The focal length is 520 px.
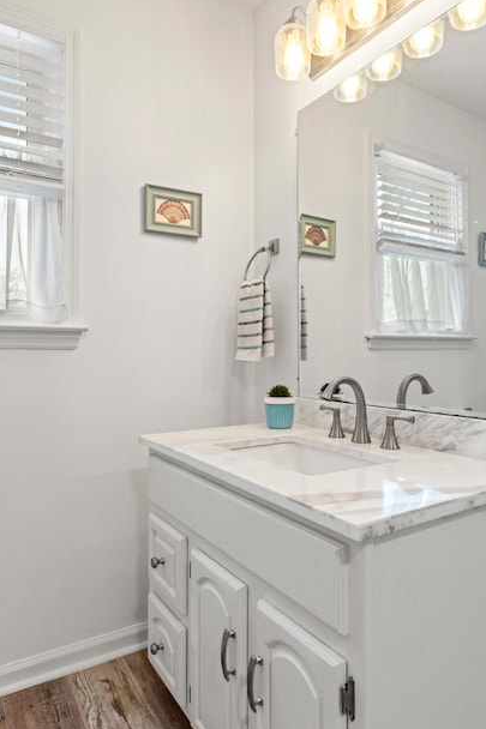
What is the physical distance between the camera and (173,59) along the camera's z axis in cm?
201

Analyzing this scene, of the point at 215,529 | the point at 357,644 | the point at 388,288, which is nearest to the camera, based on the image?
the point at 357,644

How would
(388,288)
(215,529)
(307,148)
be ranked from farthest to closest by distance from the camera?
1. (307,148)
2. (388,288)
3. (215,529)

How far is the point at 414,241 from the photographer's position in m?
1.45

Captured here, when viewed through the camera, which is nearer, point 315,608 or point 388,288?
point 315,608

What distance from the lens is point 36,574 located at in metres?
1.77

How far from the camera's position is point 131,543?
76.3 inches

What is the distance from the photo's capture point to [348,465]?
4.63ft

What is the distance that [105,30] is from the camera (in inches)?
73.5

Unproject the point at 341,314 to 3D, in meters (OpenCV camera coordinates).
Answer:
(0.33, -0.17, 1.72)

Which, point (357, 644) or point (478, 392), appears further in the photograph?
point (478, 392)

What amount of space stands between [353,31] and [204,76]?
0.71 m

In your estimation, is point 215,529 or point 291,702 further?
point 215,529

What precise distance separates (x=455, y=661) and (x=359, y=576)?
12.1 inches

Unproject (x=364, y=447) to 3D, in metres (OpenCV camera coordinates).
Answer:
(0.34, 0.23, 1.43)

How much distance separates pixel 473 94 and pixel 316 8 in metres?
0.65

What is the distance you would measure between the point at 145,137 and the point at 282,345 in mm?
936

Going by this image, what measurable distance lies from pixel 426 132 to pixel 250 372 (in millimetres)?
1138

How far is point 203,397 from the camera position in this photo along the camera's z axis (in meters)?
2.09

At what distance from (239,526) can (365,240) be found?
0.96m

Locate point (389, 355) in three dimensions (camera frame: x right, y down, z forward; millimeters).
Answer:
(440, -27, 1533)

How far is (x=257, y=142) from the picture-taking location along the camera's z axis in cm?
217

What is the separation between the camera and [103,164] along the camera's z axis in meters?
1.87
